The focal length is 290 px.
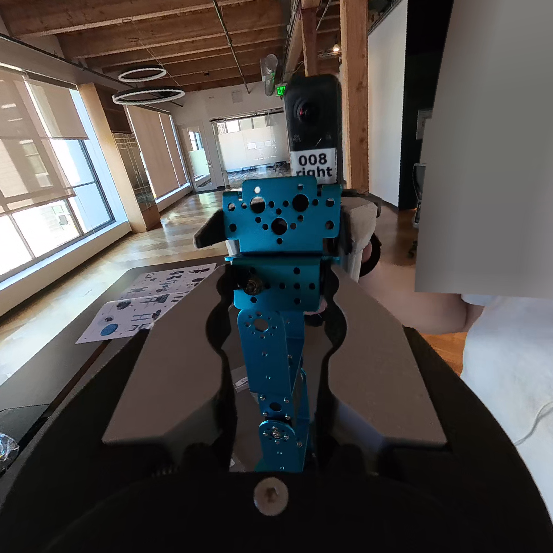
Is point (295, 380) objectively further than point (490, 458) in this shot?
Yes

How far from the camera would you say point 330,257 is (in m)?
0.139

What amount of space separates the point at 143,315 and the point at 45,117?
588.9 cm

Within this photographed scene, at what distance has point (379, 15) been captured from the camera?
16.816 feet

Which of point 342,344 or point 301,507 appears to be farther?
point 342,344

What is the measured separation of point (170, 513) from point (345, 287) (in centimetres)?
8.7

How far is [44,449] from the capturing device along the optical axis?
0.060m

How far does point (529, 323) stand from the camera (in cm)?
23.4

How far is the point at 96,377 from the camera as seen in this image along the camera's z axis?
0.076 metres

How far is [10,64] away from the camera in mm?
4096

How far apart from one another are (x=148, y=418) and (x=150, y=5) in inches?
226.21

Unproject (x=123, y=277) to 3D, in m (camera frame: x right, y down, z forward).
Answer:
(-0.561, 0.010, 1.085)

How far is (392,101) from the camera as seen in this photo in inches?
199.15

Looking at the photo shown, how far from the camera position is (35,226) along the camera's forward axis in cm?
450.9

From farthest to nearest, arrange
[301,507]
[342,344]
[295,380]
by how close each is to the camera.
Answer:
[295,380], [342,344], [301,507]

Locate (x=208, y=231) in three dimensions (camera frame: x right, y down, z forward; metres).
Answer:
(-0.033, -0.021, 0.144)

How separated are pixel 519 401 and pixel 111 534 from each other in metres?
0.288

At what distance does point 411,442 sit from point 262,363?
10.7 centimetres

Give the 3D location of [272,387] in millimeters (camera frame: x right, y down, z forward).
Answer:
(-2, 66, 167)

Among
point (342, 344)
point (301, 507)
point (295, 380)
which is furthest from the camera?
point (295, 380)

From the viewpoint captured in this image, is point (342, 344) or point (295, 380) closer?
point (342, 344)

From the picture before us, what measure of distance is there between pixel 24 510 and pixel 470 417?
9.1 cm

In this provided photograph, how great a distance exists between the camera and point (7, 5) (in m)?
4.143
